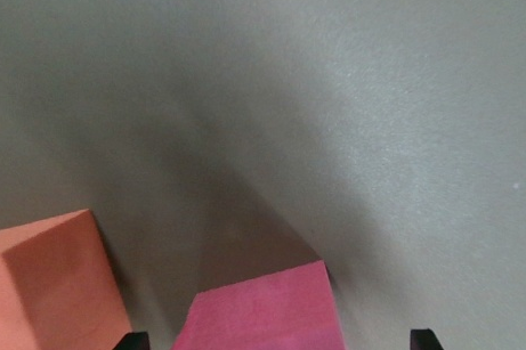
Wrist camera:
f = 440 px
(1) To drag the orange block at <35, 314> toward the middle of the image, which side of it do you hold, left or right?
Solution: right
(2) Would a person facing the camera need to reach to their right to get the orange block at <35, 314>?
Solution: yes
